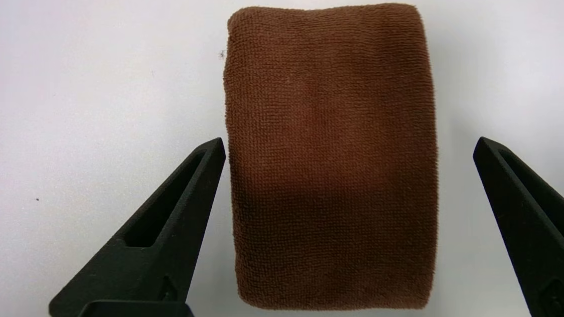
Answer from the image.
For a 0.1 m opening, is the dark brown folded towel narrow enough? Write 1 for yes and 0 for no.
1
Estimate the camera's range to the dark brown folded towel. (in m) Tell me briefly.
Estimated at 0.125 m.
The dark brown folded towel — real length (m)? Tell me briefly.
It comes to about 0.125 m.
